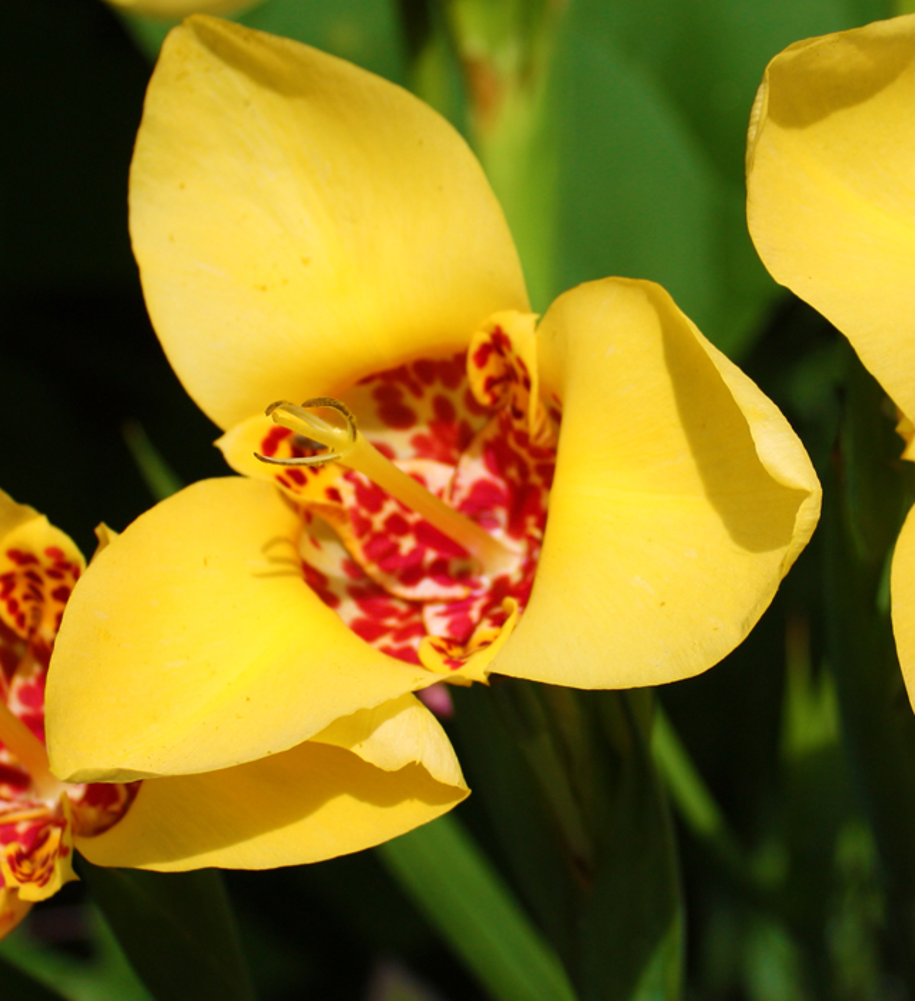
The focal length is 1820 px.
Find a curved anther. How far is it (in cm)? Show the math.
Position in the image: (313, 429)
Edge pixels: (255, 452), (358, 431)
Apparent size = sqrt((358 - 255)^2 + (452 - 431)^2) = 105 px
True size ≈ 1.4 cm
Distance from the camera = focal length * true size / apparent size = 1820 * 1.4 / 105 = 24.3 cm
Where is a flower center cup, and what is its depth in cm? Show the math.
Position in the image: (426, 498)
Edge pixels: (392, 655), (495, 318)
Apparent size = sqrt((495 - 392)^2 + (655 - 318)^2) = 352 px
True size ≈ 5.2 cm
Distance from the camera = focal length * true size / apparent size = 1820 * 5.2 / 352 = 26.9 cm
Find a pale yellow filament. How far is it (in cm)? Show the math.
Position in the image: (386, 478)
Edge pixels: (275, 403), (512, 564)
Apparent size = sqrt((512 - 275)^2 + (564 - 403)^2) = 287 px
True size ≈ 4.0 cm
Distance from the camera = focal length * true size / apparent size = 1820 * 4.0 / 287 = 25.4 cm
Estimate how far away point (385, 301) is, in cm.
25.0
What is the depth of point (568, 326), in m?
0.230
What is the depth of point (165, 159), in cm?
23.9
